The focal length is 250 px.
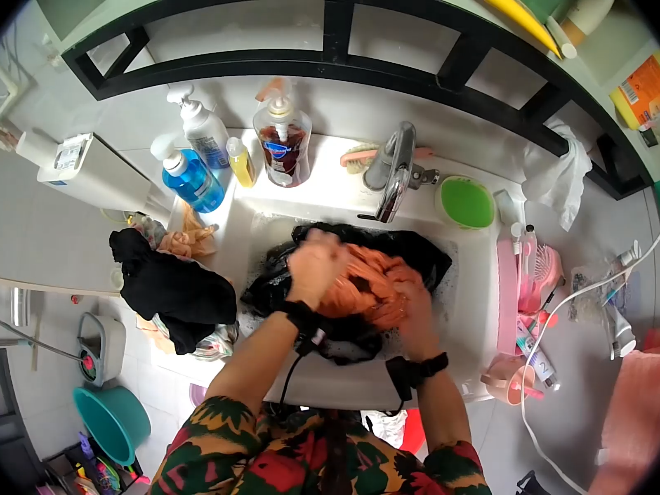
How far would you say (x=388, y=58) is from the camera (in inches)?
9.52

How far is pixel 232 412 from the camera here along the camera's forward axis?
21.3 cm

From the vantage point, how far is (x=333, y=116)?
1.337 ft

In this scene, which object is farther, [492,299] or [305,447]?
[492,299]

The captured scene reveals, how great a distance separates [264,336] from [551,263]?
53.0 centimetres

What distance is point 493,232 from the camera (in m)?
0.473

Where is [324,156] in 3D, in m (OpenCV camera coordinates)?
(-0.011, -0.175, 0.466)

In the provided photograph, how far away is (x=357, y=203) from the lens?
0.477 metres

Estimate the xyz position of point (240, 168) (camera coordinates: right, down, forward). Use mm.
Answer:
(-149, -132, 392)

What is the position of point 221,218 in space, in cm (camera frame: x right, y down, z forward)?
(-20.1, -5.3, 43.6)

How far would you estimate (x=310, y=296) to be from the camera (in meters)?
0.380

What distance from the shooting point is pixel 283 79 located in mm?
241

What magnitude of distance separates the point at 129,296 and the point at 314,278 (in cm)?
29.0

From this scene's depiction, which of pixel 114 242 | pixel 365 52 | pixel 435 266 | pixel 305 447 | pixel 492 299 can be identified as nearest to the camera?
pixel 305 447

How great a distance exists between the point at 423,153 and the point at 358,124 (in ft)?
0.467

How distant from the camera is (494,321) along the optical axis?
438mm

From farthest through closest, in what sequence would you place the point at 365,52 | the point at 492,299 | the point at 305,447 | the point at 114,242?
the point at 492,299 → the point at 114,242 → the point at 365,52 → the point at 305,447

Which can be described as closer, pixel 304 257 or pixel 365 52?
pixel 365 52

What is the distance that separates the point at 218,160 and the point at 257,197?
111 mm

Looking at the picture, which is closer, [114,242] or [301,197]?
[114,242]

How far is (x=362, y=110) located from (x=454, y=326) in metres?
0.491

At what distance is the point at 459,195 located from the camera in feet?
1.503

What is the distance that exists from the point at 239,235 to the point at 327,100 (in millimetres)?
298
